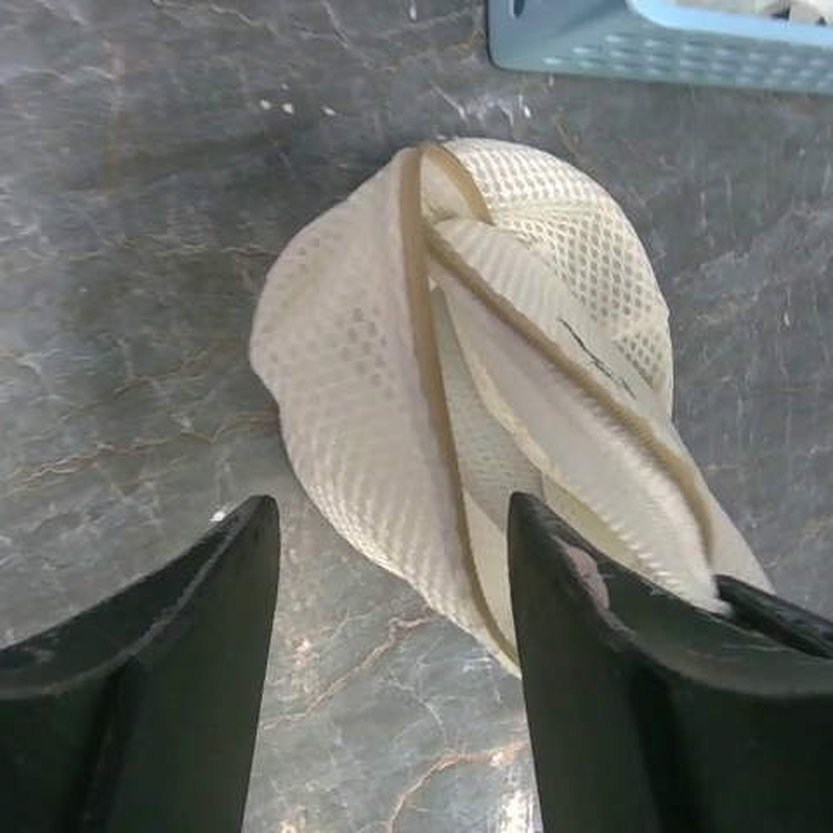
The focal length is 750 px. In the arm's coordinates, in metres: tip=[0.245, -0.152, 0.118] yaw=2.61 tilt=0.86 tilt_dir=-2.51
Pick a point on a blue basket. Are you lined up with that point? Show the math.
Blue basket: at (641, 39)
Where the gripper would land, going straight down: (319, 475)
Gap right in the picture: about 0.100 m
Gap up in the picture: about 0.119 m
Picture right, in the arm's axes = (cos(yaw), sin(yaw)) = (cos(2.61), sin(2.61)) = (-0.862, 0.507)
Picture up, in the arm's axes = (-sin(yaw), cos(yaw)) = (-0.507, -0.862)
Move = gap right * picture right + gap up * picture up = 0.100 * (-0.862, 0.507) + 0.119 * (-0.507, -0.862) = (-0.147, -0.052) m
New position = tip + move = (0.245, -0.152) + (-0.147, -0.052) = (0.098, -0.204) m
Length of the move = sqrt((-0.147)^2 + (-0.052)^2) = 0.156 m
Lined up (within 0.02 m)? 0.156 >= 0.02, so no
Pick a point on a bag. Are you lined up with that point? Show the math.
Bag: at (462, 363)
Where the gripper would land, going straight down: (319, 475)
Gap right in the picture: about 0.028 m
Gap up in the picture: about 0.028 m
Picture right, in the arm's axes = (cos(yaw), sin(yaw)) = (cos(2.61), sin(2.61)) = (-0.862, 0.507)
Picture up, in the arm's axes = (-sin(yaw), cos(yaw)) = (-0.507, -0.862)
Move = gap right * picture right + gap up * picture up = 0.028 * (-0.862, 0.507) + 0.028 * (-0.507, -0.862) = (-0.038, -0.010) m
New position = tip + move = (0.245, -0.152) + (-0.038, -0.010) = (0.207, -0.162) m
Length of the move = sqrt((-0.038)^2 + (-0.010)^2) = 0.039 m
Lined up (within 0.02 m)? 0.039 >= 0.02, so no
